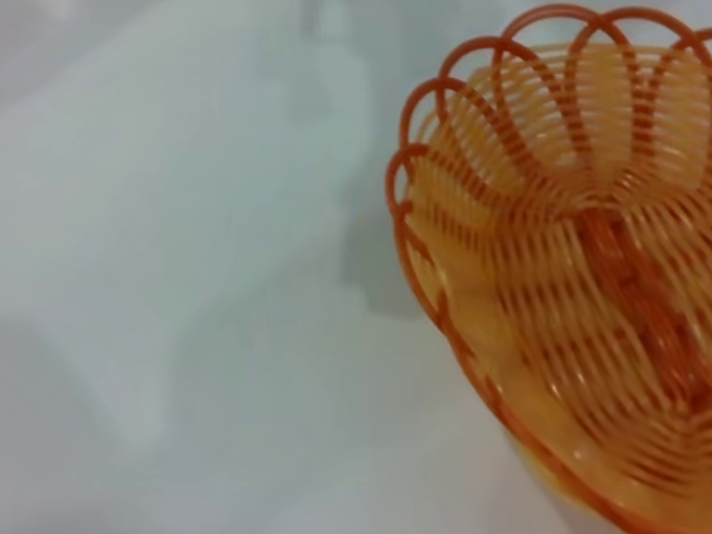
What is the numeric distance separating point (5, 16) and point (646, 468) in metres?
0.355

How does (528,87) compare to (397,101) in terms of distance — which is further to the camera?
(397,101)

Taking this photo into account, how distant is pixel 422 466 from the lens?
0.887 feet

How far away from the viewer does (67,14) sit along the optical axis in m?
0.440

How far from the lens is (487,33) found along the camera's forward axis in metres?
0.386

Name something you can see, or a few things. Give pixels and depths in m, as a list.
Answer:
- basket (641, 284): 0.277 m

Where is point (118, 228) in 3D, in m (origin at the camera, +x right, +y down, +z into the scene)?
(-0.087, -0.014, 0.349)

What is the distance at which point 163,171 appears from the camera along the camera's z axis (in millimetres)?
365

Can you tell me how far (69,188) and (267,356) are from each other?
0.390ft

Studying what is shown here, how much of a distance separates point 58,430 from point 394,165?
0.441ft

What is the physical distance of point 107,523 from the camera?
0.899ft

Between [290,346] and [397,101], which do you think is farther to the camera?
[397,101]

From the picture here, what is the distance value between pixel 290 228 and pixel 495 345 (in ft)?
0.344

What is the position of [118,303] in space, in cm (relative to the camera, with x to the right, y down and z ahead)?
(-8.2, 1.3, 32.6)

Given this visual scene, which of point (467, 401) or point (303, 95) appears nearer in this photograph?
point (467, 401)

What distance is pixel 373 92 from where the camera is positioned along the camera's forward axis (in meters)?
0.376

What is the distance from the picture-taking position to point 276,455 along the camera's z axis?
280 millimetres

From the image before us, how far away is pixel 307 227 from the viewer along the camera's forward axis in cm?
33.6
